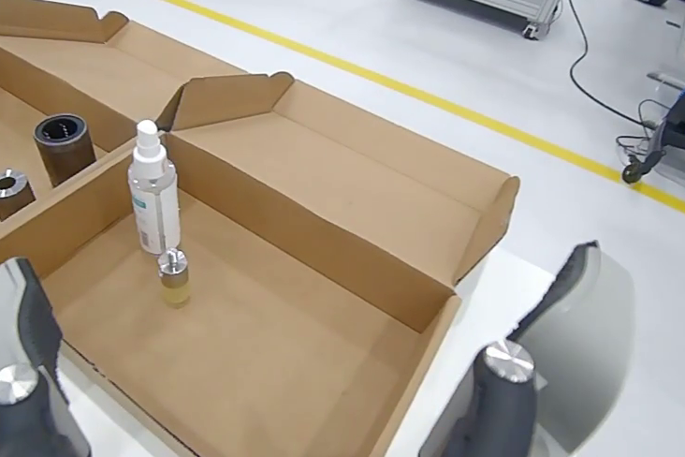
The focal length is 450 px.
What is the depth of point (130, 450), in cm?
31.9
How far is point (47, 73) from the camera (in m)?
0.521
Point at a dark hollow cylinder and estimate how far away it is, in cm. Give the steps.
Pixel: (63, 148)
Opposite edges: (40, 156), (90, 137)
Apparent size = sqrt((90 - 40)^2 + (156 - 137)^2) = 53 px
Real size ≈ 5.1 cm
Distance from the camera = focal length * real size / apparent size = 450 * 5.1 / 53 = 43.3 cm
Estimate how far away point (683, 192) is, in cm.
176.9
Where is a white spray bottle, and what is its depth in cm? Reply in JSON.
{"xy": [154, 193], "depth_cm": 38.0}
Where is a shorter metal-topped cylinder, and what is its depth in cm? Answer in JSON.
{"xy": [10, 193], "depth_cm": 41.2}
